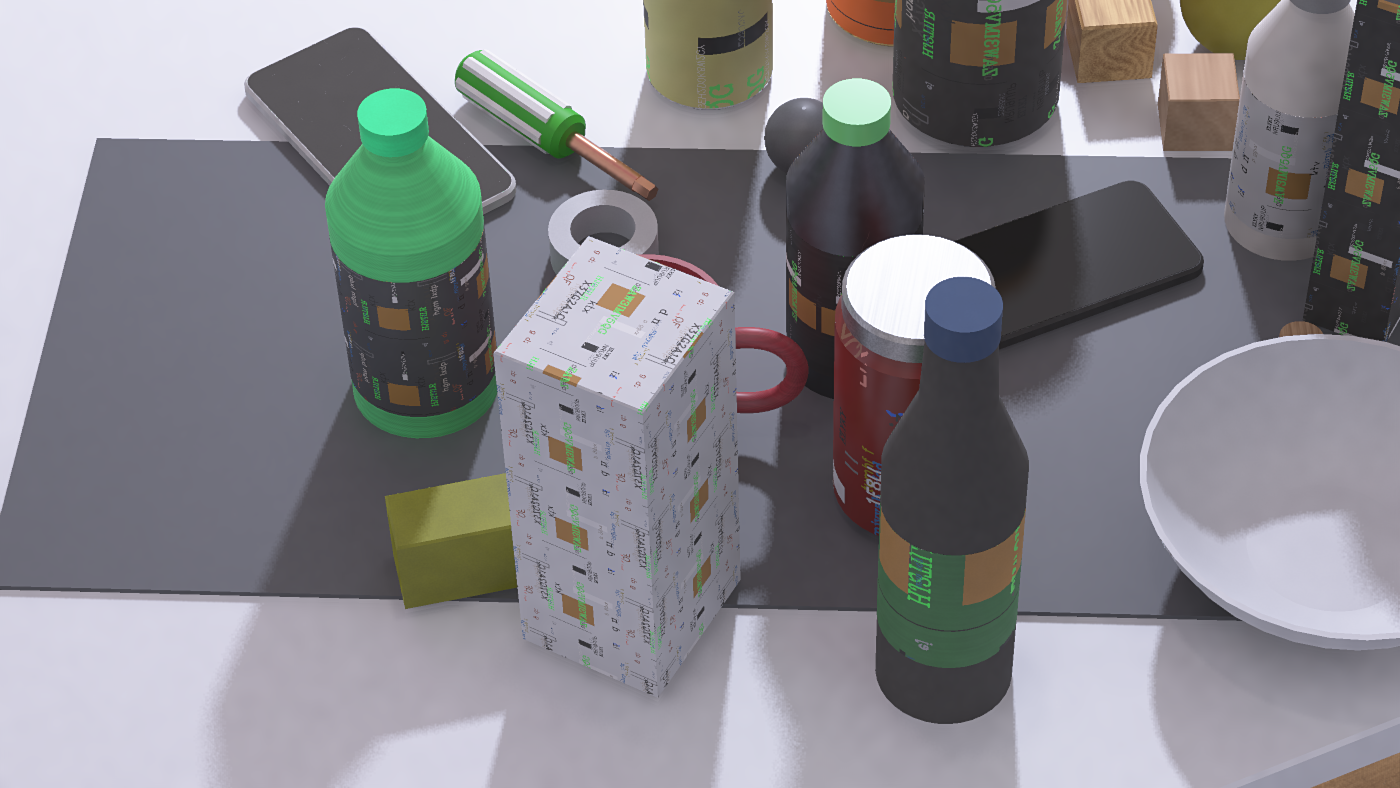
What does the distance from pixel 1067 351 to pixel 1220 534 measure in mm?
133

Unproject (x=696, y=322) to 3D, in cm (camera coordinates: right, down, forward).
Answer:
(-0.1, -2.9, 128.5)

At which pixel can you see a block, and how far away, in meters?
(1198,102), 1.594 meters

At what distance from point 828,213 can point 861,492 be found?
0.125 meters

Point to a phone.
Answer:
(1083, 258)

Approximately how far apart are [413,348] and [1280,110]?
16.48 inches

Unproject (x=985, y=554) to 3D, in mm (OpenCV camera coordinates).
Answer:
(116, 65, 1301)

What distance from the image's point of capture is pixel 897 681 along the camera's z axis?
137.5 centimetres

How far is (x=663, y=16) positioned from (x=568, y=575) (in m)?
0.365

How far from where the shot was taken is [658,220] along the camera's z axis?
1.591 m

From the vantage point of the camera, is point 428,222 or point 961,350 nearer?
point 961,350

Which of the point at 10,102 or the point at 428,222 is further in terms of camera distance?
the point at 10,102

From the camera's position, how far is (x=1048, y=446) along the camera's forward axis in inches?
58.46

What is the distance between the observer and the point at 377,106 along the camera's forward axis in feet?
4.571

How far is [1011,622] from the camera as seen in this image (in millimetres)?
1355

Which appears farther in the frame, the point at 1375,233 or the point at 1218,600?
the point at 1375,233

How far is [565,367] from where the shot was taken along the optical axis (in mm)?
1270

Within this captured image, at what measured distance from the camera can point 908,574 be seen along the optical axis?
1.317m

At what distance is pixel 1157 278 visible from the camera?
154.5 cm
